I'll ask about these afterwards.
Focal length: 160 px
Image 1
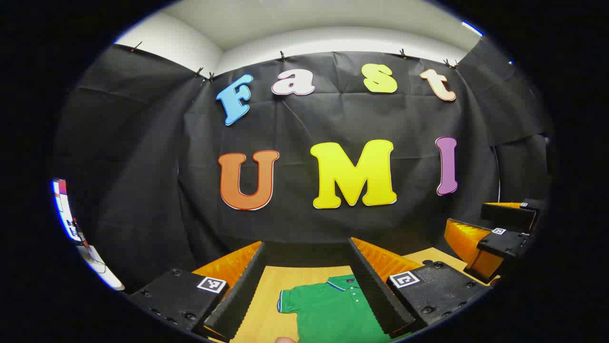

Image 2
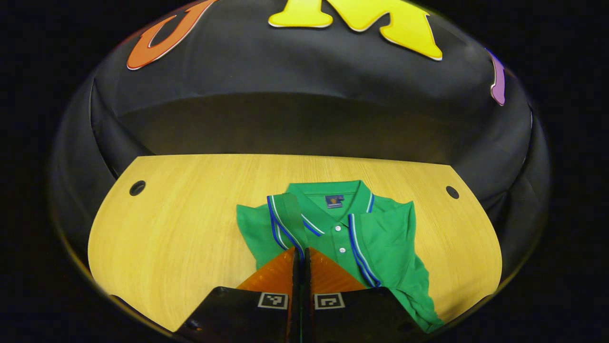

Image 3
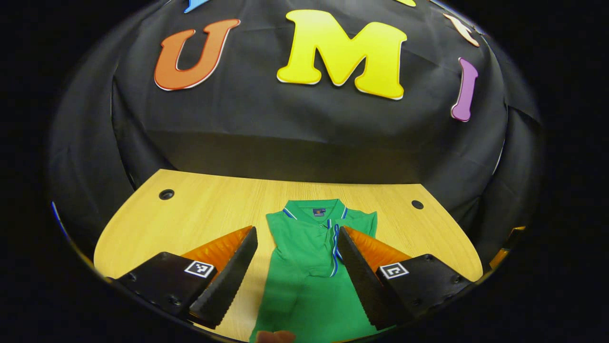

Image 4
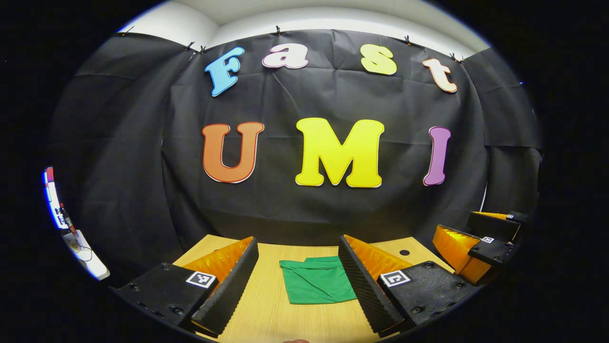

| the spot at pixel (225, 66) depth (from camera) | 457 mm |
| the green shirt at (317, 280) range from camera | 426 mm |
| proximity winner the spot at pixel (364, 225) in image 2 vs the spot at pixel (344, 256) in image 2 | The spot at pixel (344, 256) in image 2 |
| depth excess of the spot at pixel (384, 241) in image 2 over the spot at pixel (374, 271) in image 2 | 41 mm |
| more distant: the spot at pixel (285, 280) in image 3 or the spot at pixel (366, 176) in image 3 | The spot at pixel (366, 176) in image 3 |
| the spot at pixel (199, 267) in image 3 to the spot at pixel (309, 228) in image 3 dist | 311 mm |
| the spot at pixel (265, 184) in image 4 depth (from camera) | 582 mm |
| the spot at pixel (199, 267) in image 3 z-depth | 58 mm |
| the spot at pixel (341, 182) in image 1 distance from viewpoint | 536 mm |
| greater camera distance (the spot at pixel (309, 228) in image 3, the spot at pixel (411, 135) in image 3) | The spot at pixel (411, 135) in image 3 |
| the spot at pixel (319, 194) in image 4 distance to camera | 588 mm |
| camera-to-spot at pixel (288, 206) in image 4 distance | 600 mm |
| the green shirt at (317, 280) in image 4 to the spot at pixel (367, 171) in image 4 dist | 515 mm |
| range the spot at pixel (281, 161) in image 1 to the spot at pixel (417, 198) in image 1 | 626 mm |
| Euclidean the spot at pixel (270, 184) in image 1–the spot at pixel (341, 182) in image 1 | 265 mm |
